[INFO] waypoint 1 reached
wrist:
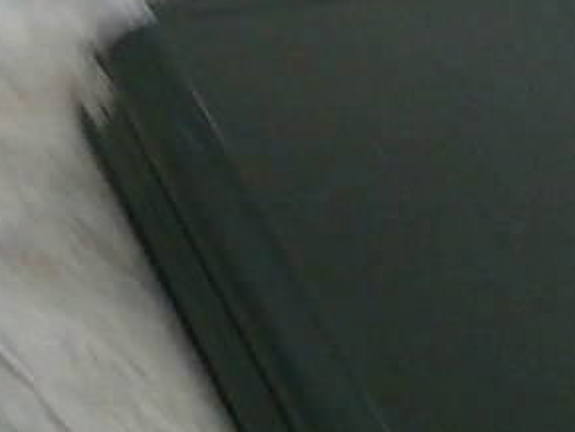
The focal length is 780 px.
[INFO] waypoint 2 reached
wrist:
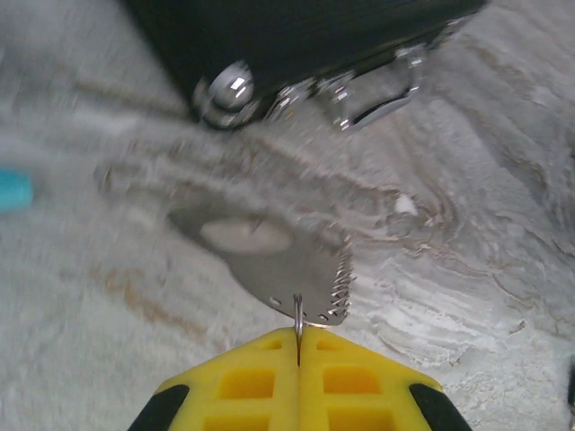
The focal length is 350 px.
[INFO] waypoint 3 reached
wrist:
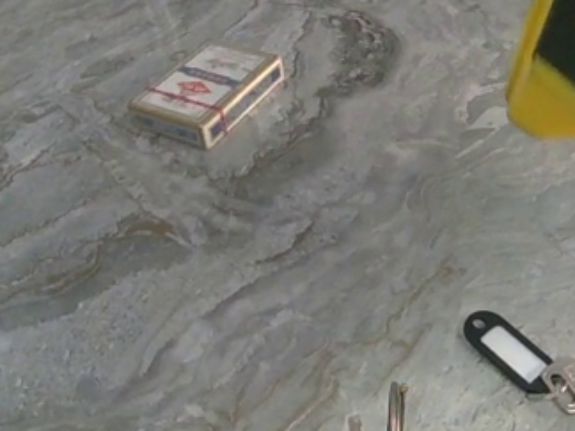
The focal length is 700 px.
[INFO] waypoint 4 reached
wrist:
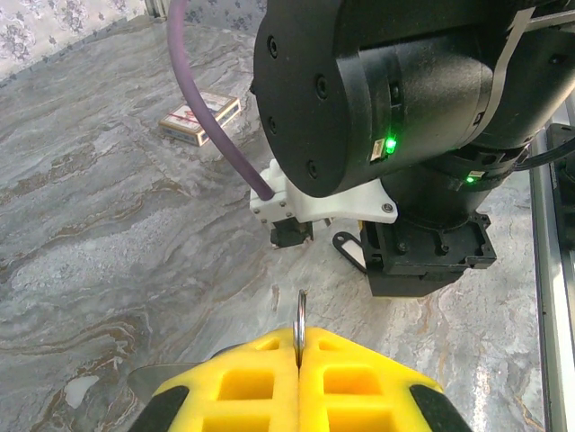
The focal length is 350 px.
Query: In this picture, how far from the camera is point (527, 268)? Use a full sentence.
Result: Point (527, 268) appears at a camera distance of 299 millimeters.
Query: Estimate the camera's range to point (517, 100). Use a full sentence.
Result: The camera sees point (517, 100) at a depth of 128 millimeters.
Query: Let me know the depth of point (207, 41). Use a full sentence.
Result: In this image, the depth of point (207, 41) is roughly 606 millimeters.
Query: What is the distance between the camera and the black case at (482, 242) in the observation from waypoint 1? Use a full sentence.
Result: The depth of the black case at (482, 242) in the observation from waypoint 1 is 249 millimeters.
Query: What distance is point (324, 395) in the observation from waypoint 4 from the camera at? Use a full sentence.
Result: Measured from the camera, point (324, 395) in the observation from waypoint 4 is 61 millimeters away.
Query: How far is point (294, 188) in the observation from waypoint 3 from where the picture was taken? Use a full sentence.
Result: From the lens, point (294, 188) in the observation from waypoint 3 is about 401 millimeters away.
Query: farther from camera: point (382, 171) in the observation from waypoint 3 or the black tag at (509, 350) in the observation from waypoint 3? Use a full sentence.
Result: Of the pair point (382, 171) in the observation from waypoint 3 and the black tag at (509, 350) in the observation from waypoint 3, the one farther out is point (382, 171) in the observation from waypoint 3.
